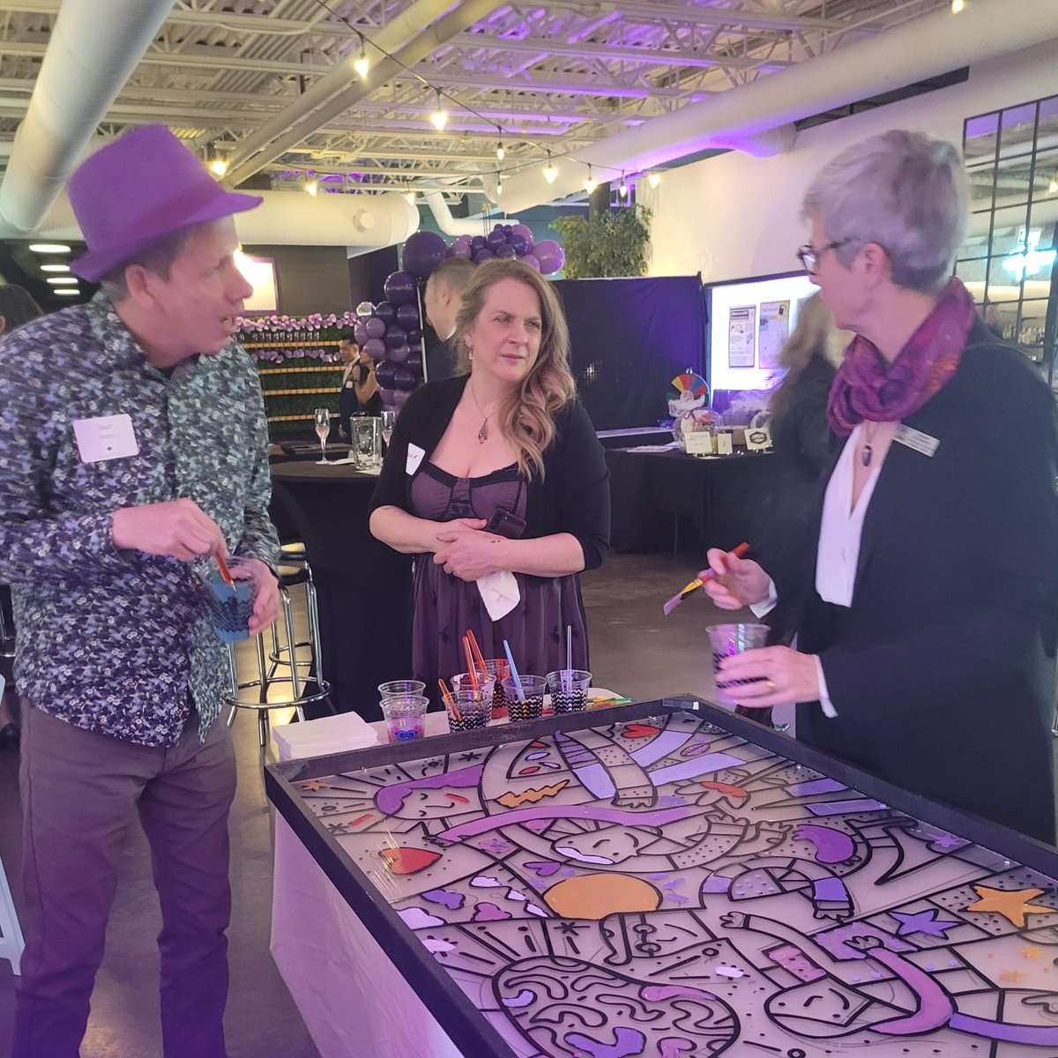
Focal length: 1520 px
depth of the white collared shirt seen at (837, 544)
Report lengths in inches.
About 86.9 inches
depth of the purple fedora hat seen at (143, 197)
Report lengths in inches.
About 86.4 inches
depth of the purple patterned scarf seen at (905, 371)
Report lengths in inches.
About 81.9 inches
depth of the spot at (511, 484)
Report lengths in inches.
About 115.7 inches
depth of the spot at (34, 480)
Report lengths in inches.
About 86.2 inches
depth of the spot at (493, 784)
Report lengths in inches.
About 84.4 inches
